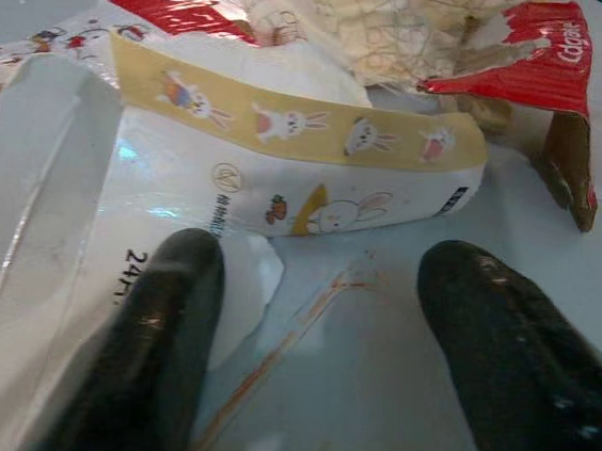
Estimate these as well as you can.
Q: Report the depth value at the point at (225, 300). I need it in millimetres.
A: 104
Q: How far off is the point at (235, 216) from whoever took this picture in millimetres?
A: 112
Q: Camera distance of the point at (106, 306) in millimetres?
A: 90
